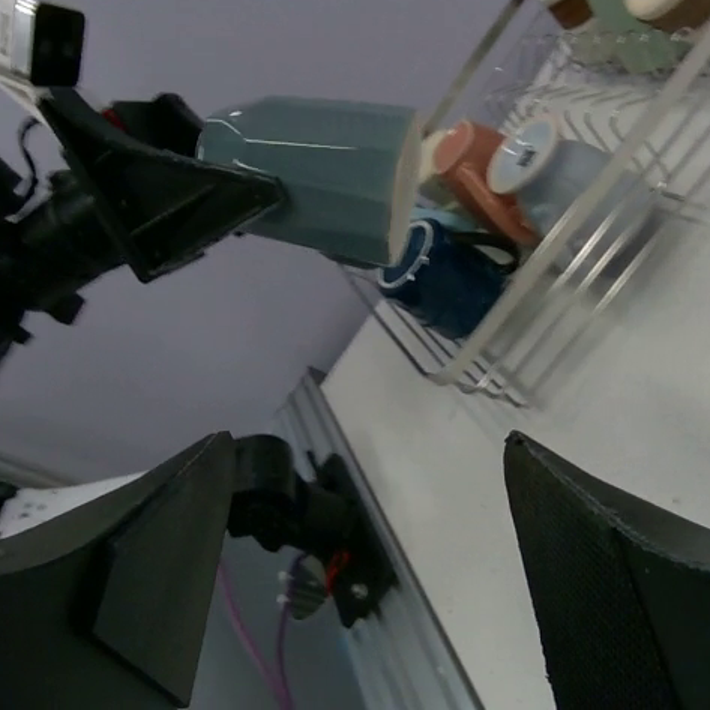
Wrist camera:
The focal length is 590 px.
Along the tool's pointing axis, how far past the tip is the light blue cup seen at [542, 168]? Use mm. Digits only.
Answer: 287
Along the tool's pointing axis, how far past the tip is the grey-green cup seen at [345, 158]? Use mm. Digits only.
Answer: 171
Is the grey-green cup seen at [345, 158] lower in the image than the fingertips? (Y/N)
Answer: N
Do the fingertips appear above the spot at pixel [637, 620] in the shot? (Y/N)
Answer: Y
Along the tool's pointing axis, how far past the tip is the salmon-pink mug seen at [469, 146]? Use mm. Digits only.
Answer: 362
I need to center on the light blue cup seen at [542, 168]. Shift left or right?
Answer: right
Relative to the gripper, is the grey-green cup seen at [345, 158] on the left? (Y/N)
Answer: Y
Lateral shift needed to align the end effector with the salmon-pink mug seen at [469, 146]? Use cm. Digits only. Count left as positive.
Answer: -8
